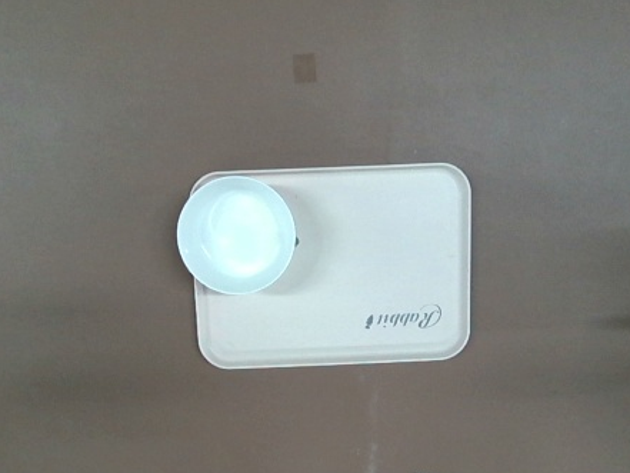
Prompt: Give the pixel coordinates of the cream tray.
Response: (395,272)

